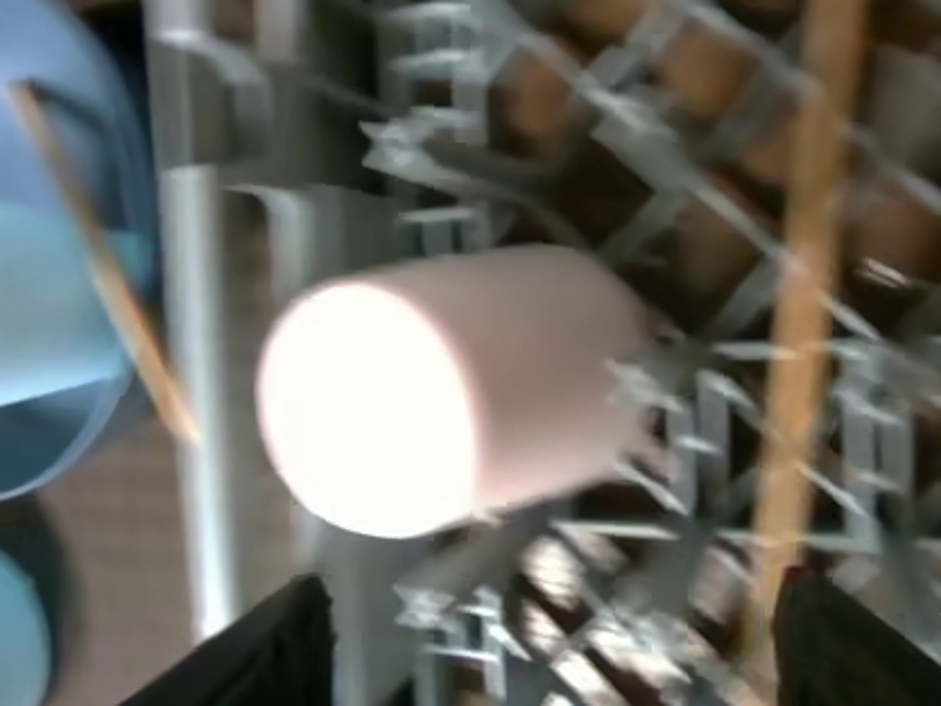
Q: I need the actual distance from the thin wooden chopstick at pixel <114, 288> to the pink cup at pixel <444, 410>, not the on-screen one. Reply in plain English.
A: About 161 millimeters, straight-line.
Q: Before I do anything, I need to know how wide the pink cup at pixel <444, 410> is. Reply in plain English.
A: Around 60 millimeters across.
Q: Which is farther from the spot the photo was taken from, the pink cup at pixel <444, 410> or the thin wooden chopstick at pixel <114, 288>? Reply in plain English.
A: The thin wooden chopstick sits farther back.
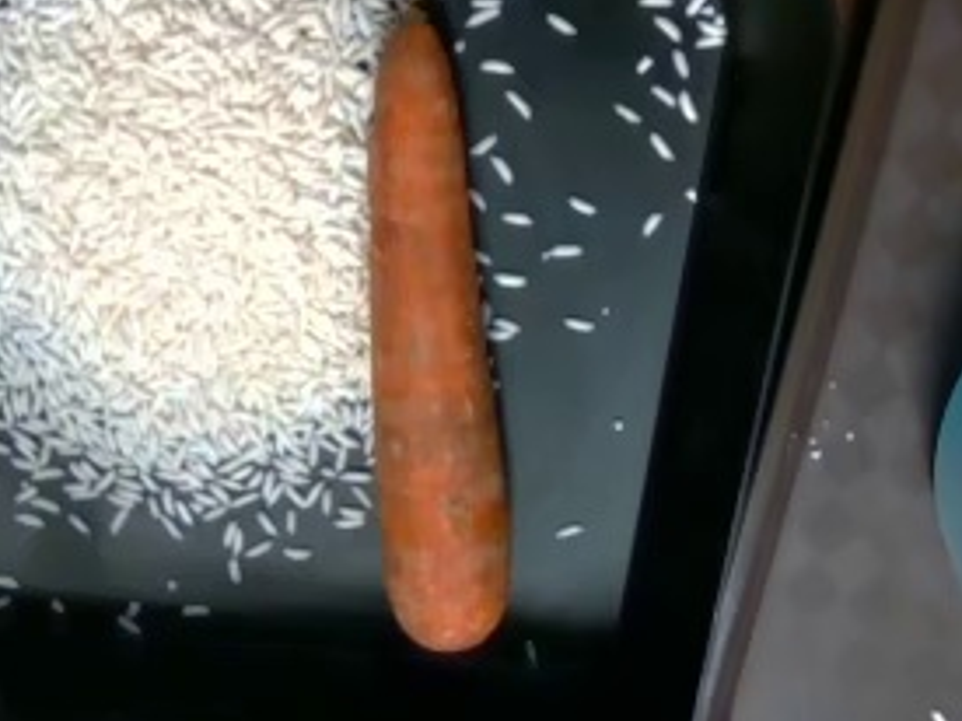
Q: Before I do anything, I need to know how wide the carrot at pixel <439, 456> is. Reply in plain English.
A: Around 22 millimeters across.
